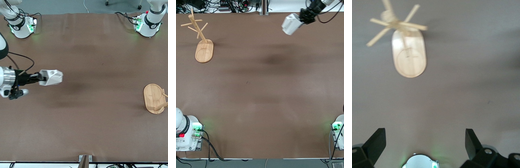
The scene depth at the table at column 424, row 140 is 70.2 cm.
In this image, the depth of the spot at column 375, row 15 is roughly 55.4 cm.
The spot at column 503, row 55 is at a depth of 62.6 cm.
